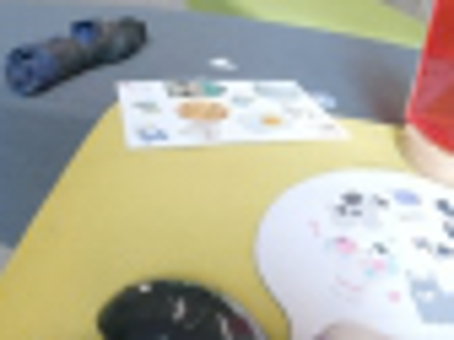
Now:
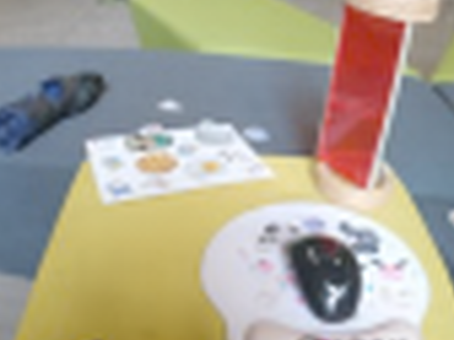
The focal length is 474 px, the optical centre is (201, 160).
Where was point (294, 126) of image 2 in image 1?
[367, 97]
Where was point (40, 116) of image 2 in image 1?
[67, 59]
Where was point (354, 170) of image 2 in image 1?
[453, 135]
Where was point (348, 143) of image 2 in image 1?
[447, 101]
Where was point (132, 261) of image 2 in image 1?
[159, 224]
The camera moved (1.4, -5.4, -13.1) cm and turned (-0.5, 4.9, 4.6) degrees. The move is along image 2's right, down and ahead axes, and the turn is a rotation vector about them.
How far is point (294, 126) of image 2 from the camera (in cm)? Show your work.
Match in image 1: (367, 97)
Lens distortion: too large to triangulate
Depth ≈ 79.3 cm
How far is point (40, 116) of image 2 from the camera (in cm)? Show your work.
Match in image 1: (67, 59)
Lens distortion: too large to triangulate
Depth ≈ 71.3 cm
